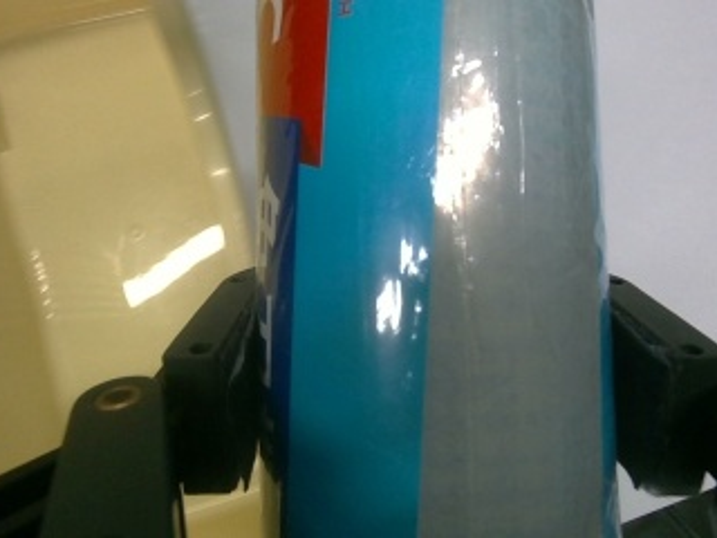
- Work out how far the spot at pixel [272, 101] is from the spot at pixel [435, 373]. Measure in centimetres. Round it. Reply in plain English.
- Between the spot at pixel [272, 101] and the spot at pixel [435, 373], the distance is 4 cm.
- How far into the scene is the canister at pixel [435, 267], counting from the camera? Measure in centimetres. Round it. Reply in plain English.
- The canister at pixel [435, 267] sits 6 cm from the camera.
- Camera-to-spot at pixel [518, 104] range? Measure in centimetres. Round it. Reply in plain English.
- In this image, the depth of the spot at pixel [518, 104] is roughly 6 cm.
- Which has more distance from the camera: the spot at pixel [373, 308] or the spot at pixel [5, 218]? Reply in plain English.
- When the spot at pixel [5, 218] and the spot at pixel [373, 308] are compared by camera distance, the farther is the spot at pixel [5, 218].
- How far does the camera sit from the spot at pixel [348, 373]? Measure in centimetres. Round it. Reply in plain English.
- The estimated depth of the spot at pixel [348, 373] from the camera is 6 cm.
